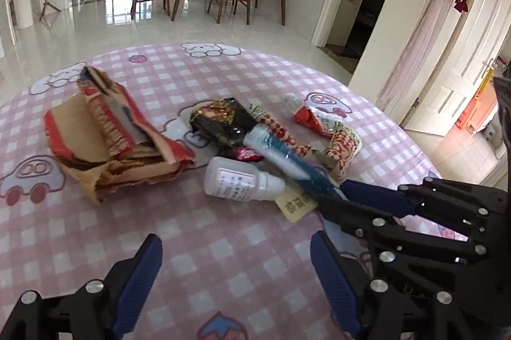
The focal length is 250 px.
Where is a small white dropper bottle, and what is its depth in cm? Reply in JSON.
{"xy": [234, 180], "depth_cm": 14.2}
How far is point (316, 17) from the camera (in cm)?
226.2
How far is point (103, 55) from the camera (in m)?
0.254
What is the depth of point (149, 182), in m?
0.152
